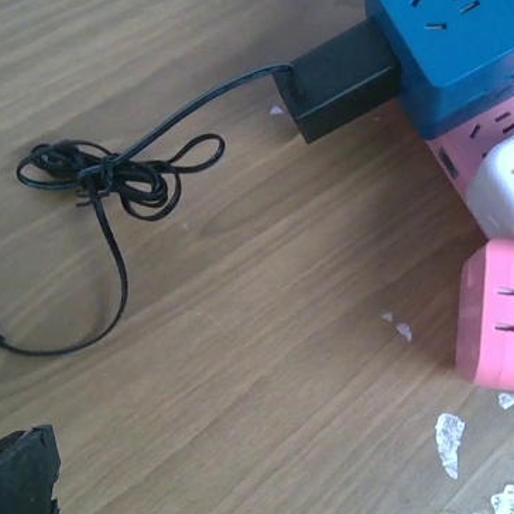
Side of the gripper the black plug at pixel (339, 82) is on (as seen in the image): right
Since the black plug at pixel (339, 82) won't move, the blue cube socket at pixel (466, 19) must go to the left in the image to meet it.
